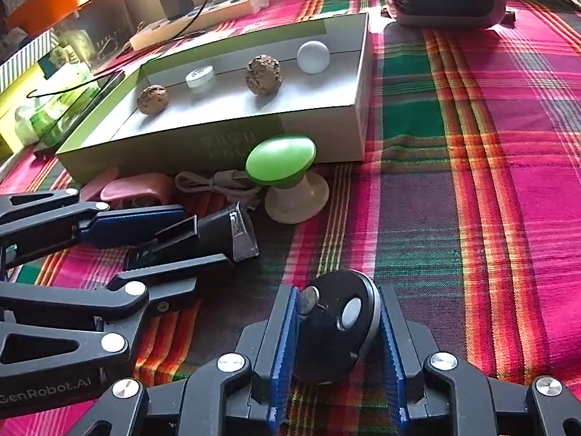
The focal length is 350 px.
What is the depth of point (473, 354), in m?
0.110
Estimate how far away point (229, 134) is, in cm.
18.1
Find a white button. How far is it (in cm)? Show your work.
Position in the image: (349, 317)
Edges: (345, 330), (356, 297)
Span in pixels = √((356 - 345)² + (330 - 297)²) = 35 px
True span ≈ 1.1 cm
Depth = focal length × true span / span in pixels = 350 × 1.1 / 35 = 11.0 cm
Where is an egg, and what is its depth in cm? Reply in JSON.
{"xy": [313, 56], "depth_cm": 25.2}
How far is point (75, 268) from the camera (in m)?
0.180
